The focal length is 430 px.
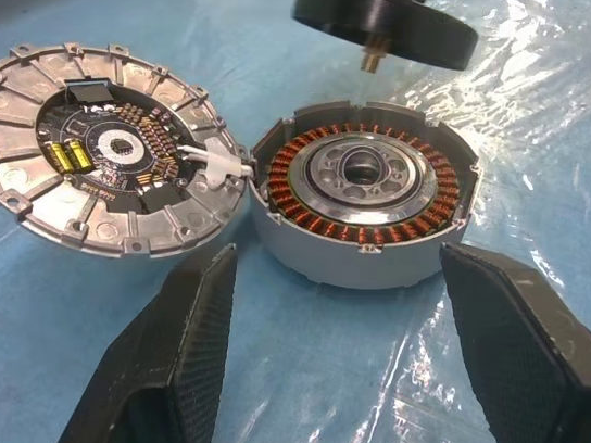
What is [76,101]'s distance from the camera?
13.9cm

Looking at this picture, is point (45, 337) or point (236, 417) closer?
point (236, 417)

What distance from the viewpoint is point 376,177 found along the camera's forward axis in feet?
0.57

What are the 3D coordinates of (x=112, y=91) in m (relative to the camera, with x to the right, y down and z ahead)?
(-0.065, -0.046, 0.148)

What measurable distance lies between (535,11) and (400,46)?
0.30 meters

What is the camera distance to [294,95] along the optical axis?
29.5 cm

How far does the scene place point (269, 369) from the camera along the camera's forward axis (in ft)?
0.50

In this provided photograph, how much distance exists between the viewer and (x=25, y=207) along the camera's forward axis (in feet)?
0.35

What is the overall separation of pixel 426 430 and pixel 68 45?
174 millimetres

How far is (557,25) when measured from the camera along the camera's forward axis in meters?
0.35

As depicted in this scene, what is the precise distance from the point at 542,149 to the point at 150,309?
237 mm

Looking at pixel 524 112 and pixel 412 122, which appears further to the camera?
pixel 524 112

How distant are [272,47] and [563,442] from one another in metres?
0.35

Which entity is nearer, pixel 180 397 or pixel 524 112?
pixel 180 397

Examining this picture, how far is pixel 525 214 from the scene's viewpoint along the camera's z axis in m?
0.20

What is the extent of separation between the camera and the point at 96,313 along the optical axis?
0.17 metres

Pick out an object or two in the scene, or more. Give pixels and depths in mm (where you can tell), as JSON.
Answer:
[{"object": "copper-wound motor housing", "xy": [361, 188], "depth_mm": 166}, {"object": "short white wire", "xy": [192, 151]}]

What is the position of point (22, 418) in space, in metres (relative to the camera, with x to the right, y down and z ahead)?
(-0.096, 0.069, 0.145)
